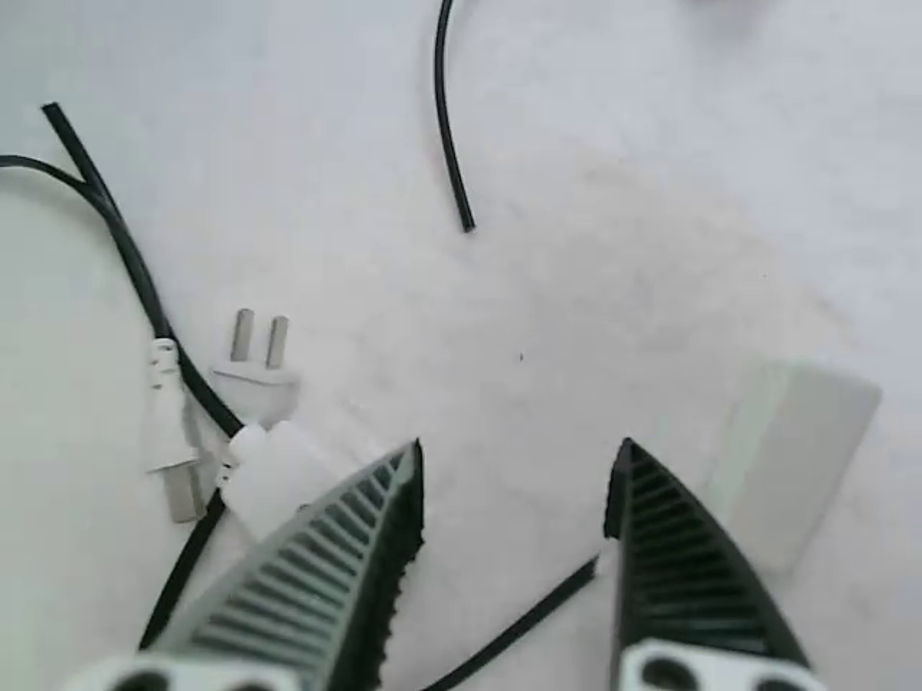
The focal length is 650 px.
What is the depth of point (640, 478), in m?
0.121
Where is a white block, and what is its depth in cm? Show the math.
Position in the image: (788, 432)
Endpoints: (724, 435), (836, 490)
Apparent span = sqrt((836 - 724)**2 + (490 - 435)**2) = 125 px
Real span ~ 2.8 cm
Distance from the camera = focal length * real span / apparent span = 650 * 2.8 / 125 = 14.6 cm
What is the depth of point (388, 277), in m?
0.170
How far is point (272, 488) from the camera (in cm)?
16.3
